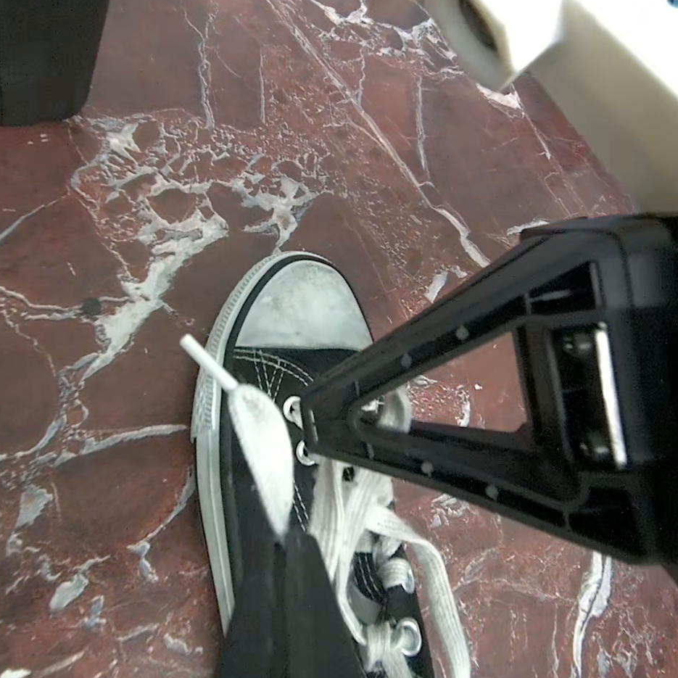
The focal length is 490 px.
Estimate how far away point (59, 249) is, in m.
0.230
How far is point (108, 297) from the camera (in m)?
0.229
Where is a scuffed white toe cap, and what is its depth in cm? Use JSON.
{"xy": [305, 311], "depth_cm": 22.4}
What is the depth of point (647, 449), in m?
0.098
